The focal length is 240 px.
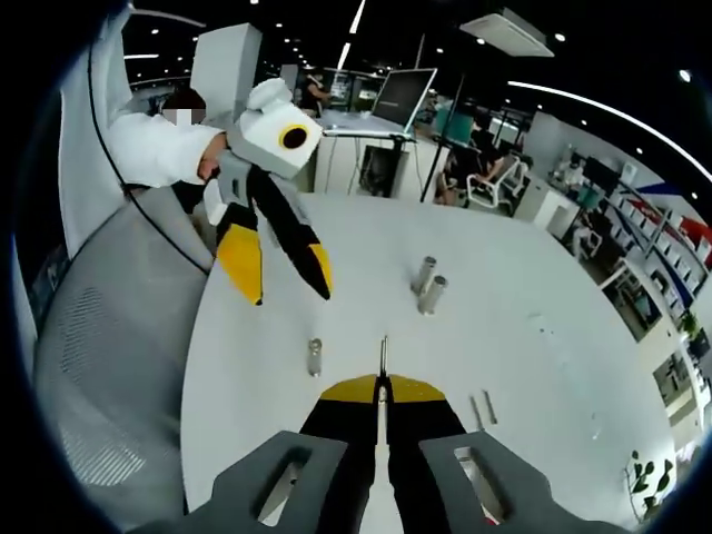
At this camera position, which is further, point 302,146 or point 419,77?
point 419,77

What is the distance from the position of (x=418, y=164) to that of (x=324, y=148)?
907mm

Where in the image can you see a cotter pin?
[383, 353]

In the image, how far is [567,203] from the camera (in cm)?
261.4

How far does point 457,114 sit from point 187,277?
2.016m

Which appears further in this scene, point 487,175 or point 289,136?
point 487,175

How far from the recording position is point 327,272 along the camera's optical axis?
0.193 meters

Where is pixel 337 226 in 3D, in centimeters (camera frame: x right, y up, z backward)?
(-6.9, 9.6, -48.7)

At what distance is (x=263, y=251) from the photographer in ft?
1.254

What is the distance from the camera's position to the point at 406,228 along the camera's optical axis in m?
0.540

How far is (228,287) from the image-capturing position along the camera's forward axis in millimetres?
310

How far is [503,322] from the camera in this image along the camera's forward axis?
369mm

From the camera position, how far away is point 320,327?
29.7 centimetres

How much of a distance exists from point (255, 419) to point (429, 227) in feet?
1.754

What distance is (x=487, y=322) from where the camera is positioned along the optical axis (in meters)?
0.363

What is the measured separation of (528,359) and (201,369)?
47.8cm

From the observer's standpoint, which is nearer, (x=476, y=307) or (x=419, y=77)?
(x=476, y=307)

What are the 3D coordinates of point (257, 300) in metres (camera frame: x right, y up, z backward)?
(-0.065, -0.017, -0.124)
